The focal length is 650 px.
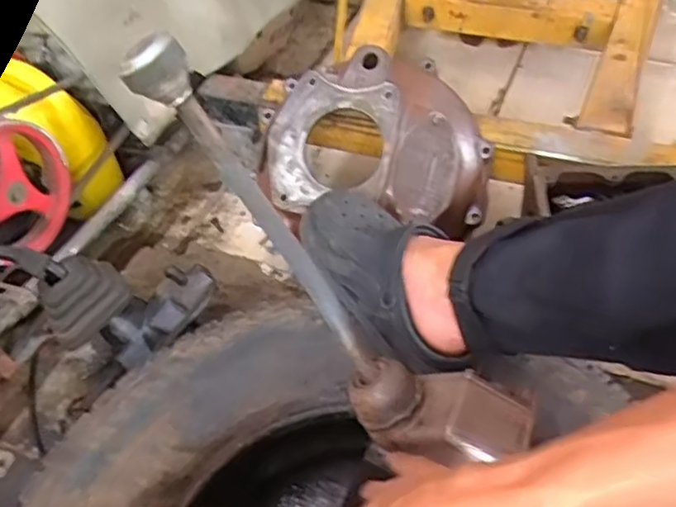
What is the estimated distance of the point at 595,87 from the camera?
101.9 cm

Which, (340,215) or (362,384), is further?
(340,215)

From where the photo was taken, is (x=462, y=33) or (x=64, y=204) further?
(x=462, y=33)

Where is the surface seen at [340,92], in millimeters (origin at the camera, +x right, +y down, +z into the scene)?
(3, -208, 837)

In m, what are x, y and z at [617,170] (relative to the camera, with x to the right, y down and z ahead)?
(0.365, -0.108, 0.843)

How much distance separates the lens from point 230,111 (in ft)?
3.587

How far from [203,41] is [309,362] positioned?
24.59 inches

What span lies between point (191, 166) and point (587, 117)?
2.209 feet

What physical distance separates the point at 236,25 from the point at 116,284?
1.720ft

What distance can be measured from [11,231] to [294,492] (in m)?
0.500

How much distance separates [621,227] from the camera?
0.496 m

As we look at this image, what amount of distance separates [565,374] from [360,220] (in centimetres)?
27.6

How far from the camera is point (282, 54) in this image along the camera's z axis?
4.647ft

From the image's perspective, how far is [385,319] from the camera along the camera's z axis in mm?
657

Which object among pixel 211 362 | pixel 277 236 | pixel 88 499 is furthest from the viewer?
pixel 211 362

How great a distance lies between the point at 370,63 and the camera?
2.734ft

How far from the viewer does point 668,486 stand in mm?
338

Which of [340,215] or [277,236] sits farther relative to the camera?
[340,215]

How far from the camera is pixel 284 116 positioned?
85.8 cm

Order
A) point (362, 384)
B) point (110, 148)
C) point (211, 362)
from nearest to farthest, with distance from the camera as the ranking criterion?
point (362, 384) → point (211, 362) → point (110, 148)

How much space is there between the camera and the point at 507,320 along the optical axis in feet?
1.911

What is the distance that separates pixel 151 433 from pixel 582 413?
0.434m

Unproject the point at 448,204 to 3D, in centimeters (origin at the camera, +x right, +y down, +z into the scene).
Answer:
(15.4, -6.9, 90.3)
